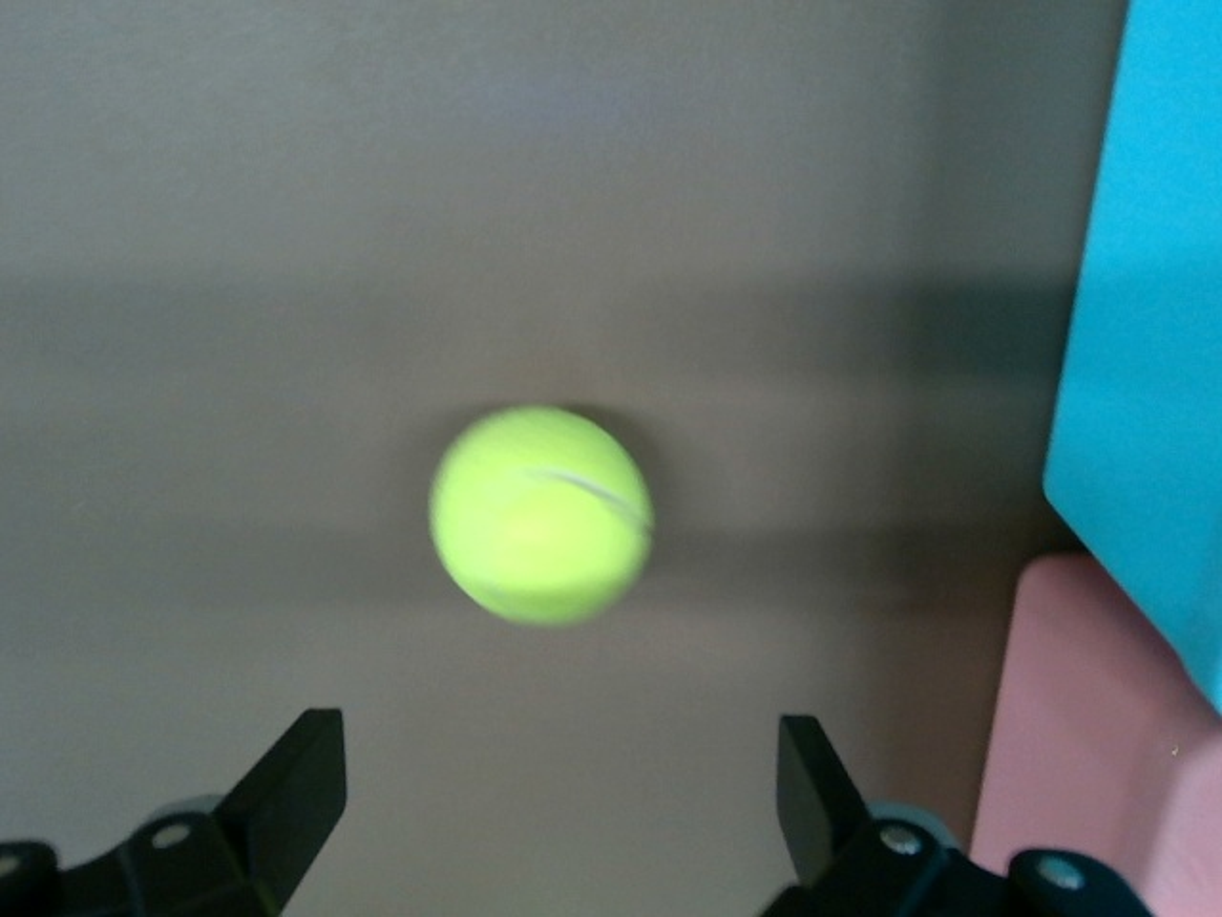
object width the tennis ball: 0.074 metres
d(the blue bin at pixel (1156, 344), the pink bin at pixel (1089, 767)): 0.128 metres
